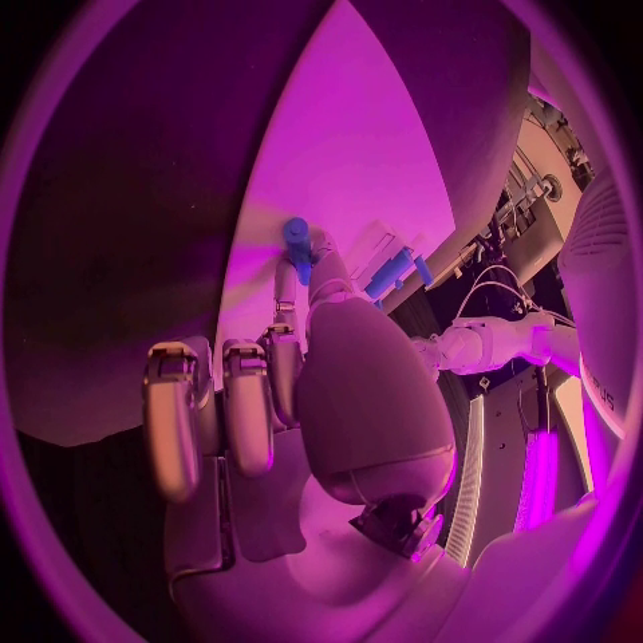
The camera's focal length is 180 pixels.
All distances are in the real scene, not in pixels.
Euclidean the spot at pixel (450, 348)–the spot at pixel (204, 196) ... 44 centimeters.
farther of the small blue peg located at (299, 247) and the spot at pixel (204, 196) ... The small blue peg located at (299, 247).
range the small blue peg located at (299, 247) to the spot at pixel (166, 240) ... 7 centimeters.
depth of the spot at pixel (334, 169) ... 8 centimeters.
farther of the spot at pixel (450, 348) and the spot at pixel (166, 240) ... The spot at pixel (450, 348).
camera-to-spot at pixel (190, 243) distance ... 8 centimeters.
